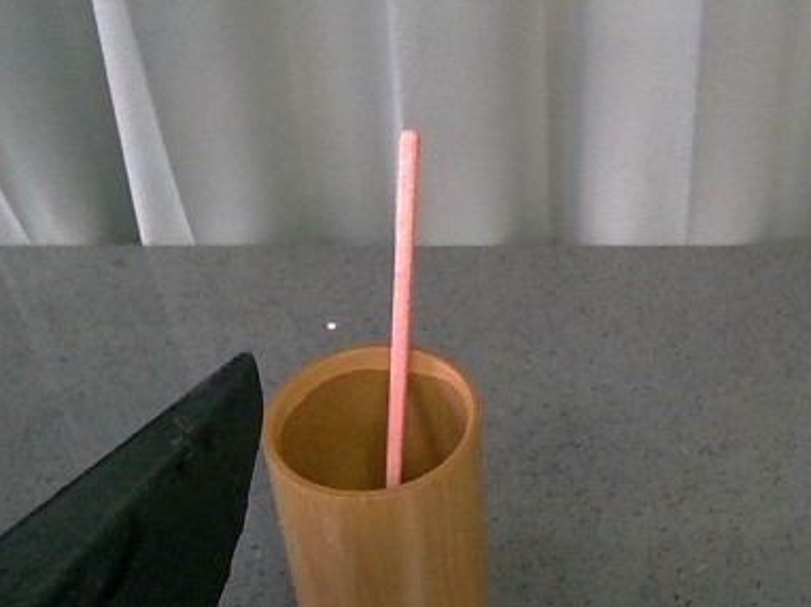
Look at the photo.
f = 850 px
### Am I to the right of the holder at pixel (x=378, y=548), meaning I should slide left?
Yes

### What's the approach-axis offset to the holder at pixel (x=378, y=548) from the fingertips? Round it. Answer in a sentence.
For the fingertips to be even with the holder at pixel (x=378, y=548), the arm must advance 0.12 m.

